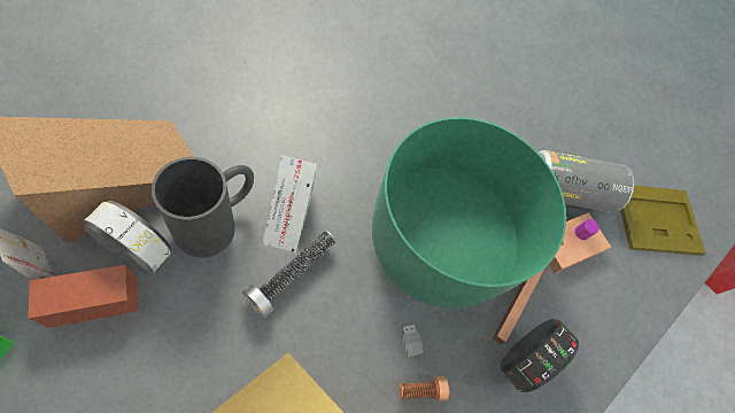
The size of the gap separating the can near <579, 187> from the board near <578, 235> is 0.6 cm.
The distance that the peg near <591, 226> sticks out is 2.2 cm.
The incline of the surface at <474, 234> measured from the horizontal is 0°.
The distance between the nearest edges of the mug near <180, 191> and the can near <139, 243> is 1.0 cm.
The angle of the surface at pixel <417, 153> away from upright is 3°.
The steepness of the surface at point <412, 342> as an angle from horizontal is 1°.
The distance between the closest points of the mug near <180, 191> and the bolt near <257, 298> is 5.8 cm.
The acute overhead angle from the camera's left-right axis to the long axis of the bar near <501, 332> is 55°.
